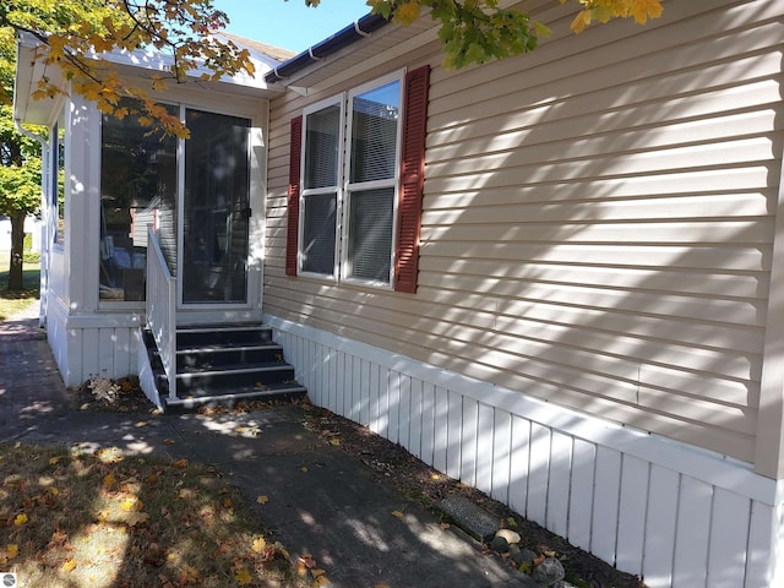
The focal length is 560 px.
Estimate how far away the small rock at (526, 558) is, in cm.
297.6
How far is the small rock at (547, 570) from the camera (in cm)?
281.2
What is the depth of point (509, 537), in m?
3.12
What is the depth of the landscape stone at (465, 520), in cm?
334.2
